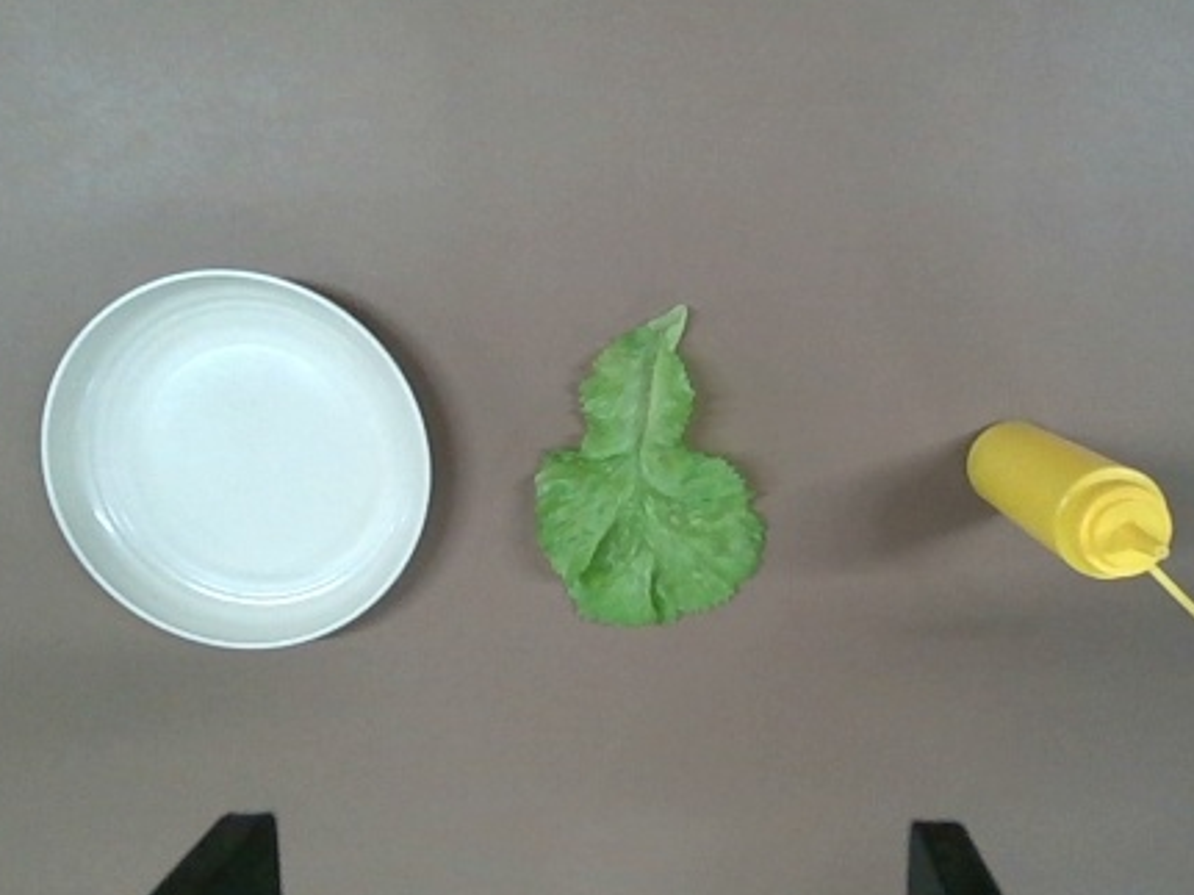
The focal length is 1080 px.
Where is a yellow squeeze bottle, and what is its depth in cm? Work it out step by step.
Location: (1084, 505)
Endpoints: (1095, 577), (1150, 480)
Span in pixels = √((1150 − 1095)² + (577 − 480)²) = 112 px
True span ≈ 4.5 cm
Depth = focal length × true span ÷ span in pixels = 1080 × 4.5 ÷ 112 = 43.4 cm
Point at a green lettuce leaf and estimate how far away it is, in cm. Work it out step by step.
Location: (652, 533)
Endpoints: (592, 371), (680, 613)
Span in pixels = √((680 − 592)² + (613 − 371)²) = 258 px
True span ≈ 13.9 cm
Depth = focal length × true span ÷ span in pixels = 1080 × 13.9 ÷ 258 = 58.2 cm
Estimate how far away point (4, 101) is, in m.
0.533
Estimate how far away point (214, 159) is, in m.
0.539
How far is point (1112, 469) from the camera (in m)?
0.437
